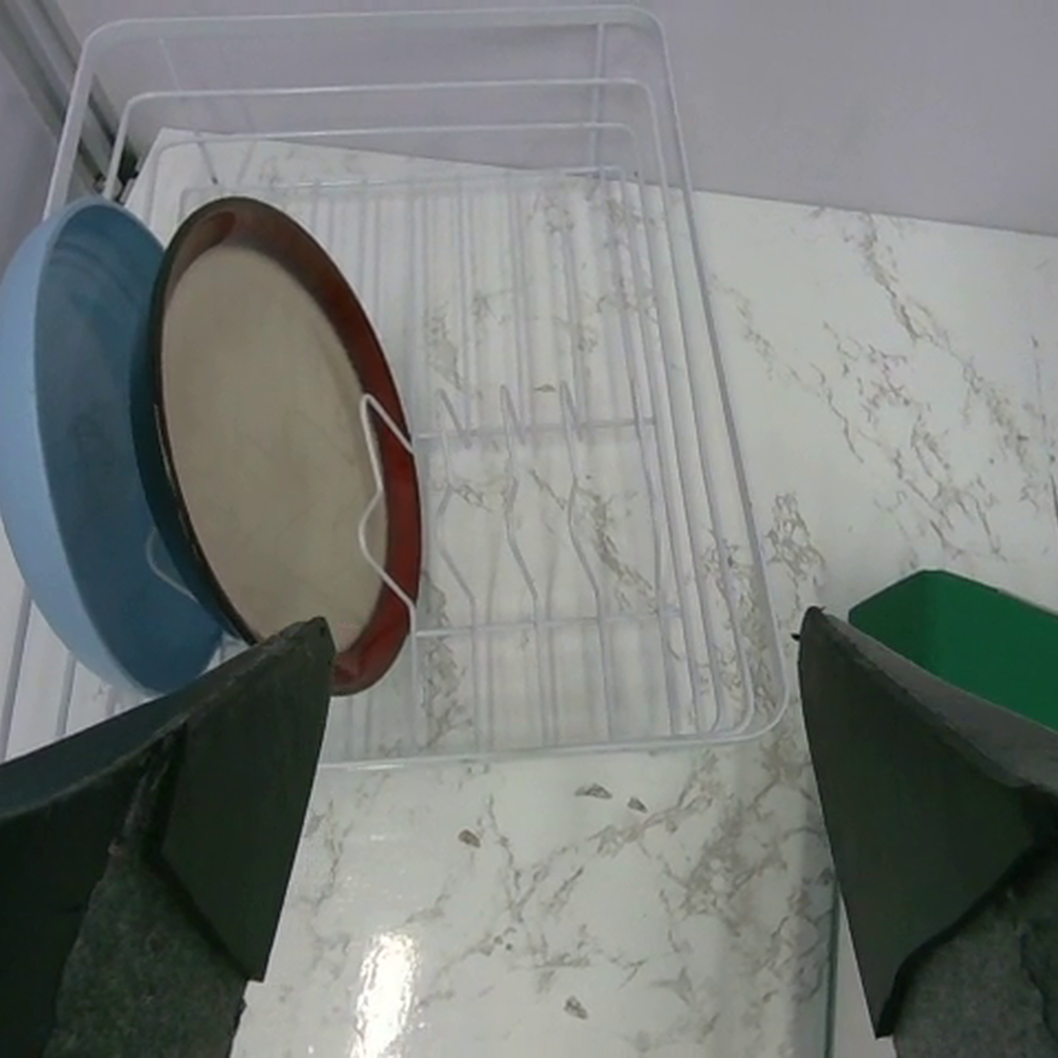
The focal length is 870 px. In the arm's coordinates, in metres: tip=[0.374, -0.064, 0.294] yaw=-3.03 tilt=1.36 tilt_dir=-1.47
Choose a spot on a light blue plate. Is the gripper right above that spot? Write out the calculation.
Light blue plate: at (67, 340)
Where the gripper would land: (547, 854)
Error right in the image ≈ -0.197 m
Error up in the image ≈ 0.177 m
Image right, in the arm's axes = (cos(yaw), sin(yaw)) = (cos(-3.03), sin(-3.03)) = (-0.994, -0.111)
Image up, in the arm's axes = (-sin(yaw), cos(yaw)) = (0.111, -0.994)
Move = error right × image right + error up × image up = -0.197 × (-0.994, -0.111) + 0.177 × (0.111, -0.994) = (0.215, -0.154) m
Target = tip + move = (0.374, -0.064) + (0.215, -0.154) = (0.589, -0.218) m
Length of the move = √(0.215² + (-0.154)²) = 0.264 m
Lined up (within 0.02 m)? 0.264 ≥ 0.02, so no
